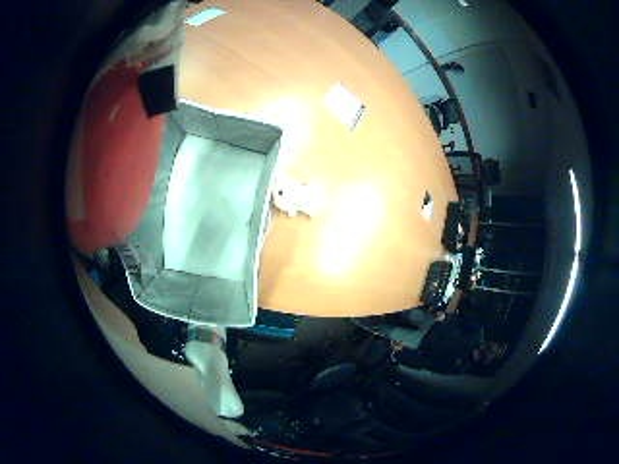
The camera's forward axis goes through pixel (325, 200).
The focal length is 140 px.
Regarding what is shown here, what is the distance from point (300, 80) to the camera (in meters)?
0.38

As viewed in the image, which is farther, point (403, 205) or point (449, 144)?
point (449, 144)

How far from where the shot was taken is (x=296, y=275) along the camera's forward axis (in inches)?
14.93

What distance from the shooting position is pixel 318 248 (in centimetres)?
41.5

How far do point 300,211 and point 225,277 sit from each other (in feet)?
0.86

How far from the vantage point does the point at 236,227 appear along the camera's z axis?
30.1 centimetres

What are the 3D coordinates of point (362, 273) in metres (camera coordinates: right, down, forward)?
(0.141, 0.297, 0.513)

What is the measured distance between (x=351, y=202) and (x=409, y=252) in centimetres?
52.5

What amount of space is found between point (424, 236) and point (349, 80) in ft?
3.22

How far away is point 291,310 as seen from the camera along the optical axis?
36.3 centimetres

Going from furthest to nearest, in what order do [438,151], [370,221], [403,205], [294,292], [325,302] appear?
[438,151] → [403,205] → [370,221] → [325,302] → [294,292]

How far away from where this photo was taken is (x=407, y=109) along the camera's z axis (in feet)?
2.42

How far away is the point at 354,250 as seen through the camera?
1.610 feet

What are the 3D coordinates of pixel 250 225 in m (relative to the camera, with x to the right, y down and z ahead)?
(-0.167, 0.061, 0.291)

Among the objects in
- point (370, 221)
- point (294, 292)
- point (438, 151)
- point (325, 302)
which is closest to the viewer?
point (294, 292)

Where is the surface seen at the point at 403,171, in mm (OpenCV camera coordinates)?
(384, -133, 663)

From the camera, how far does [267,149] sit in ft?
0.97

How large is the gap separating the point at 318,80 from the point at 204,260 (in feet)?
2.09

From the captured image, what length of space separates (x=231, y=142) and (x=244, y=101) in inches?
5.27

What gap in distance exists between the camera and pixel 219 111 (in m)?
0.16

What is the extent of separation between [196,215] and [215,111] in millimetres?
232

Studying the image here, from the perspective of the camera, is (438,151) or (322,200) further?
(438,151)

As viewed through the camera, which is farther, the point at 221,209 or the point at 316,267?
the point at 316,267
